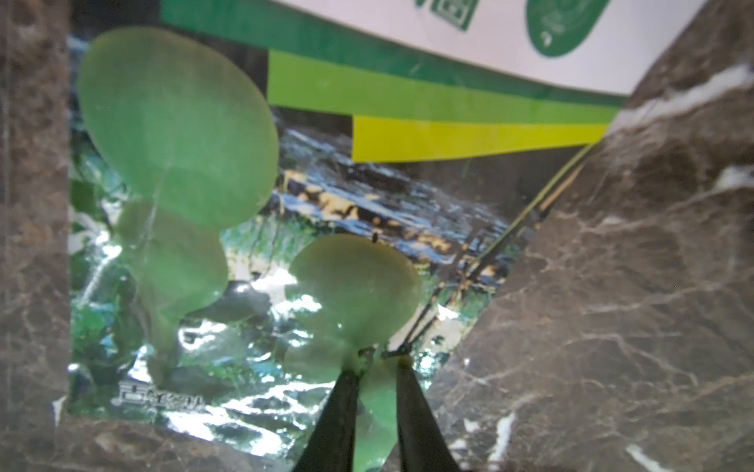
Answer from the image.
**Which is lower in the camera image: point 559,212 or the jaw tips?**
the jaw tips

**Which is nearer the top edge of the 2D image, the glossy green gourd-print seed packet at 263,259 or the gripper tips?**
the glossy green gourd-print seed packet at 263,259

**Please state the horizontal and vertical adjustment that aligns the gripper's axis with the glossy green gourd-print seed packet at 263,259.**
0.035 metres to the left and 0.046 metres up

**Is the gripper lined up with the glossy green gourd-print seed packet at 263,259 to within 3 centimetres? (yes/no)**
no

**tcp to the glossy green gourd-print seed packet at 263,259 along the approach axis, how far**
about 0.005 metres

